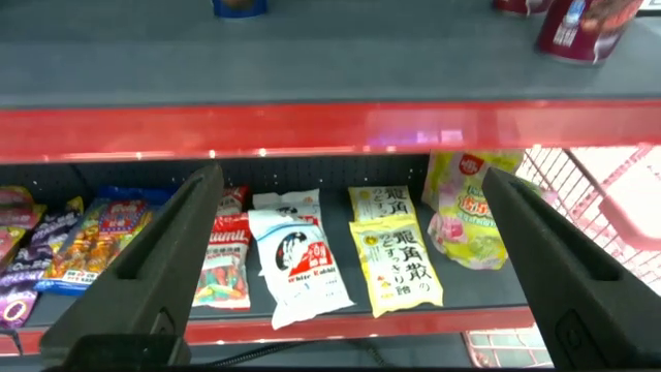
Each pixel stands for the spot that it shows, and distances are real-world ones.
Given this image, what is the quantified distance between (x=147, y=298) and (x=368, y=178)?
669 millimetres

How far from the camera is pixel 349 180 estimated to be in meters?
0.731

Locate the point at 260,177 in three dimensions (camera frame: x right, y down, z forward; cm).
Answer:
(-14.4, -3.6, 71.1)

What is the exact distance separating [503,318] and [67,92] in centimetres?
66.4

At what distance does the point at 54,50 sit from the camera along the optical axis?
1.119 ft

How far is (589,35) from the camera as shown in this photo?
0.982 ft

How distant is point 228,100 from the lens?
0.261 meters

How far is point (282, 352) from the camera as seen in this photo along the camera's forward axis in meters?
0.877

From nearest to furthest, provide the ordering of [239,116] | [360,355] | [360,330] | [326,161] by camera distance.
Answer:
[239,116], [360,330], [326,161], [360,355]

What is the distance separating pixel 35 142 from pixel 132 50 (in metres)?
0.131

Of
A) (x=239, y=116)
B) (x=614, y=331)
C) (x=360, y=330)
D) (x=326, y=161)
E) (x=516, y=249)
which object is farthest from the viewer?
(x=326, y=161)

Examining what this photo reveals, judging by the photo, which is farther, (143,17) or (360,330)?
(360,330)

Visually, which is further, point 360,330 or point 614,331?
point 360,330

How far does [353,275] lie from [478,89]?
410 mm

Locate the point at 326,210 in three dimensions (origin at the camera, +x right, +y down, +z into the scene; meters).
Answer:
(-0.006, 0.033, 0.705)

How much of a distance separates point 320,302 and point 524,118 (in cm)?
39.7

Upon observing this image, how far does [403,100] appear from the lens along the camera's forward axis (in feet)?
0.873

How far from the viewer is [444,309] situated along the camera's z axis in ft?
1.872

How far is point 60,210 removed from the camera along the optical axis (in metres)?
0.706

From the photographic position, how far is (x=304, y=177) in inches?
28.26

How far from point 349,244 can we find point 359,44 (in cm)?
39.3

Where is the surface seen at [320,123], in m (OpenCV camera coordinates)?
(-0.007, -0.056, 0.268)

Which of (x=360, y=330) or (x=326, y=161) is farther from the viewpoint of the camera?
(x=326, y=161)
